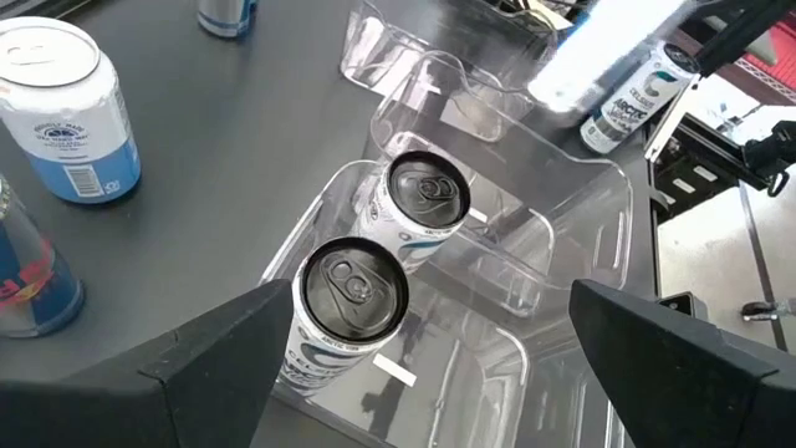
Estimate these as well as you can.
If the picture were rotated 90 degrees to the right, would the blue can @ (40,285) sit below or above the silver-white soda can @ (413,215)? Above
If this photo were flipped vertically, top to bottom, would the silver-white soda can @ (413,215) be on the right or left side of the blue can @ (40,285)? Right
